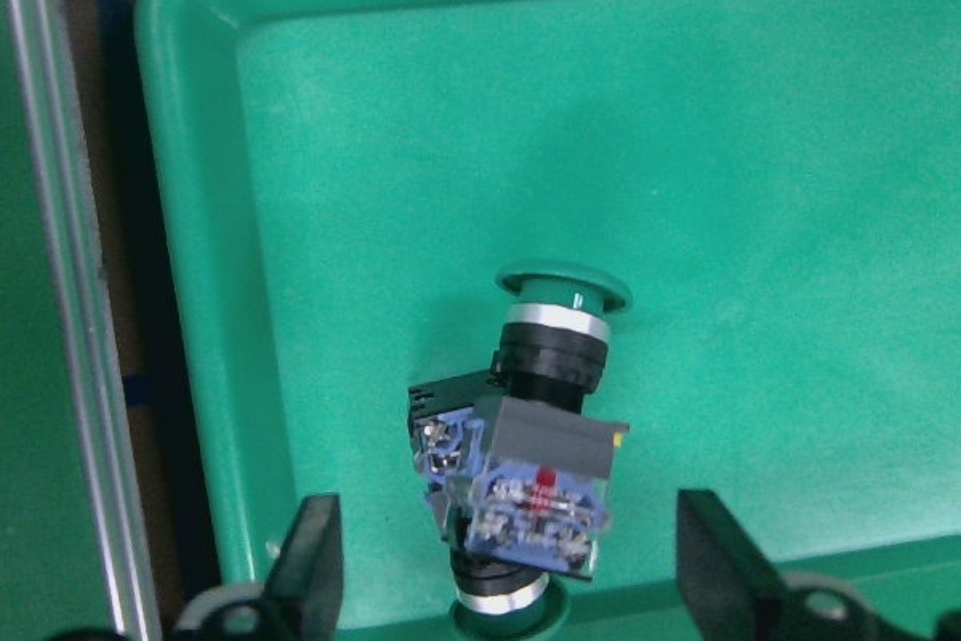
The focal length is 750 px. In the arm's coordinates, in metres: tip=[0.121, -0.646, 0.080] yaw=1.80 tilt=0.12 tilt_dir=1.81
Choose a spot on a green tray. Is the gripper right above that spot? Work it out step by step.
Green tray: at (689, 92)
Spot straight below the gripper: (482, 467)
Gap right in the image ≈ 0.075 m
Gap up in the image ≈ 0.100 m
Image right, in the arm's axes = (cos(yaw), sin(yaw)) = (cos(1.80), sin(1.80)) = (-0.227, 0.974)
Image up, in the arm's axes = (-sin(yaw), cos(yaw)) = (-0.974, -0.227)
Move = gap right * image right + gap up * image up = 0.075 * (-0.227, 0.974) + 0.100 * (-0.974, -0.227) = (-0.114, 0.050) m
New position = tip + move = (0.121, -0.646) + (-0.114, 0.050) = (0.007, -0.596) m
Distance to move = sqrt((-0.114)^2 + 0.050^2) = 0.124 m
Lined up (within 0.02 m)? 0.124 >= 0.02, so no
